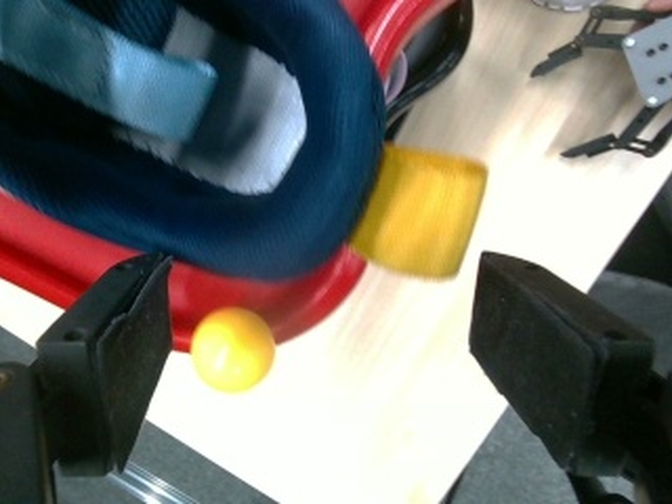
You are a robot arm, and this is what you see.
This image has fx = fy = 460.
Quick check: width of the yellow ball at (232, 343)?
Roughly 3.0 cm

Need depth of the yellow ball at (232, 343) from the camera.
Roughly 15.9 cm

